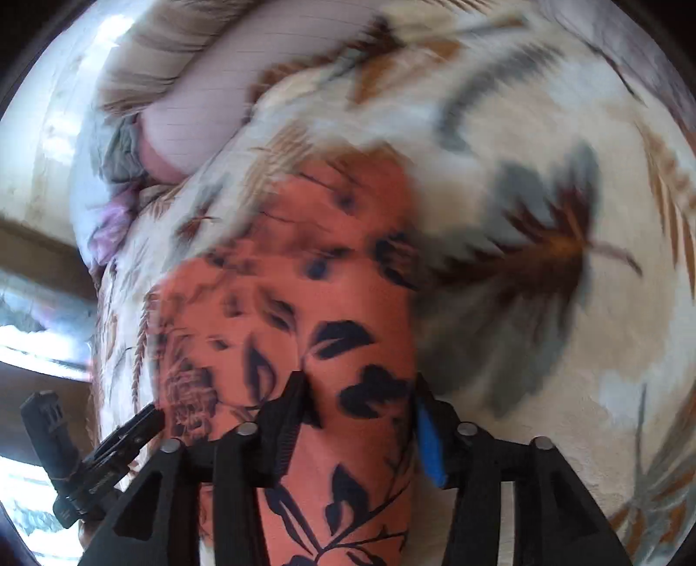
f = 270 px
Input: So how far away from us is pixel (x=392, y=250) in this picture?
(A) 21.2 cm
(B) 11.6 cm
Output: B
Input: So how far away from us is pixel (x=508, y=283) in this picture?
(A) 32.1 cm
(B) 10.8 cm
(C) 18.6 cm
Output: B
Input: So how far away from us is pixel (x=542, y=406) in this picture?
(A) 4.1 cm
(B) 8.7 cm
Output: B
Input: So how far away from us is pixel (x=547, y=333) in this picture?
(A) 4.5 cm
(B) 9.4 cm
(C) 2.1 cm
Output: B
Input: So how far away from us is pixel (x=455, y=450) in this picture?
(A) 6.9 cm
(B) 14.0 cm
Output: A
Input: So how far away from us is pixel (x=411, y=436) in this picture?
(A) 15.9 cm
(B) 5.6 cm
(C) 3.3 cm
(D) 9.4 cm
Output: D
